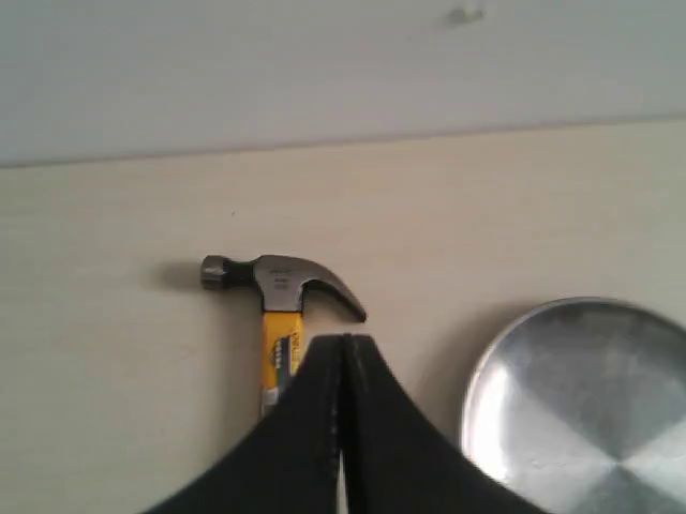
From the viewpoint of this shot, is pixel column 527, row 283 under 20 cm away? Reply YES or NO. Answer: NO
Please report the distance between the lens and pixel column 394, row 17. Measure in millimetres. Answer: 297 mm
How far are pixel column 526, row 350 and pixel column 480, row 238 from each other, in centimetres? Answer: 8.3 cm
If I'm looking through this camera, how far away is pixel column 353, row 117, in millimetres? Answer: 386 mm
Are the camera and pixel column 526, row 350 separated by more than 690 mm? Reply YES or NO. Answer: NO
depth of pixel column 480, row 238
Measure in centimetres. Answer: 37.1 cm
